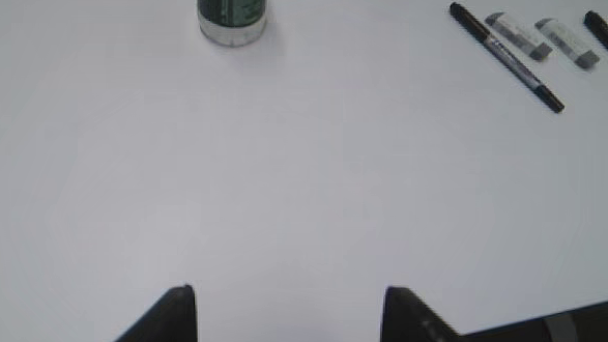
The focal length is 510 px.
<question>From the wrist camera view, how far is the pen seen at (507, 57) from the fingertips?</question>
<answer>16.6 inches.</answer>
